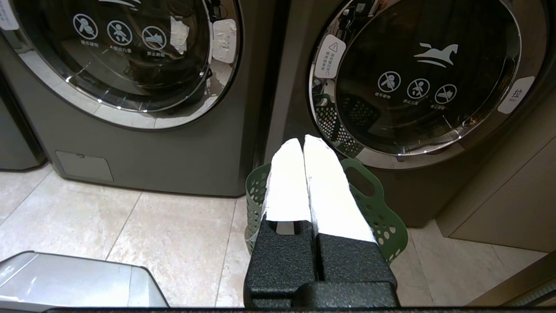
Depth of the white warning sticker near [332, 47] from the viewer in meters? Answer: 0.637
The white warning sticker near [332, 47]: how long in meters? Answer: 0.095
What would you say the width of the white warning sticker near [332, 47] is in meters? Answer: 0.052
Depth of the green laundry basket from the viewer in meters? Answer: 0.757
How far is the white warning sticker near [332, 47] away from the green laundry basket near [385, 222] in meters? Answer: 0.466
